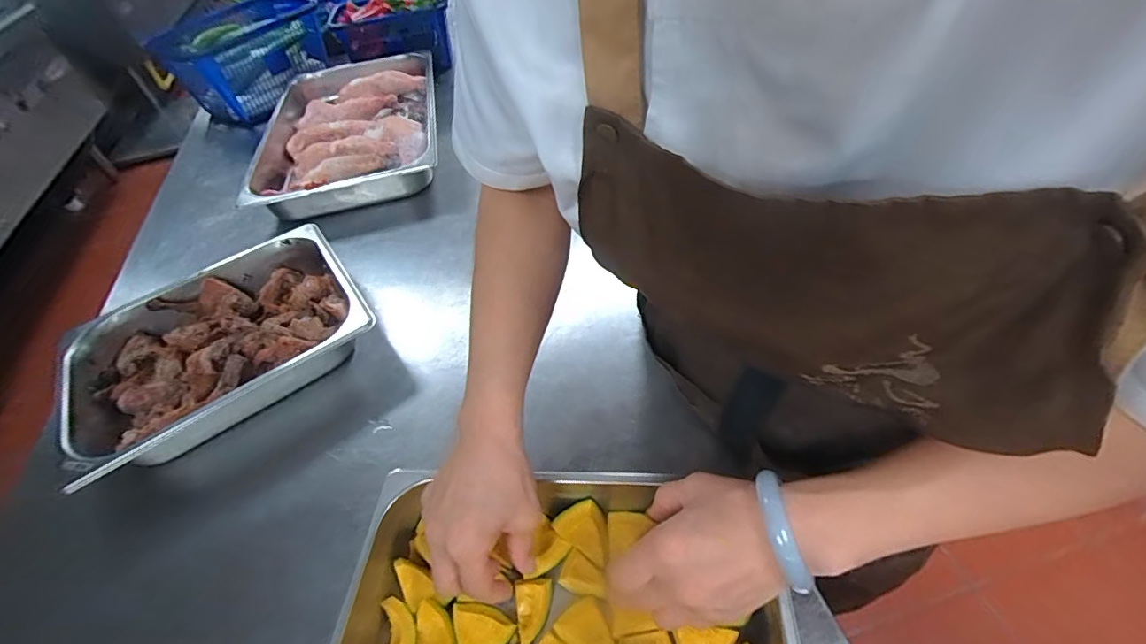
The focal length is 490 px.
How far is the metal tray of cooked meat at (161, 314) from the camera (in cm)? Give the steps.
Opposite edges: (58, 443), (361, 291)
Real size ≈ 41.6 cm
Size in pixels = √((361 - 58)² + (443 - 291)²) = 339 px
Distance = focal length × real size / size in pixels = 490 × 41.6 / 339 = 60.1 cm
